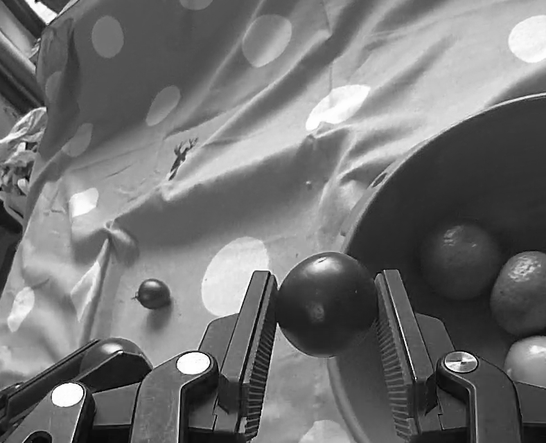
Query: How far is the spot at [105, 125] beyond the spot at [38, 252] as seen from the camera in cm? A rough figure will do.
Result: 9 cm
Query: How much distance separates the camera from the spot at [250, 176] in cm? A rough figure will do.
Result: 36 cm
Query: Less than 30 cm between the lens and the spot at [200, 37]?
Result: no
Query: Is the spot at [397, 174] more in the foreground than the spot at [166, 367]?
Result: no
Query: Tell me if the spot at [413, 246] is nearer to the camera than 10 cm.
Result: no
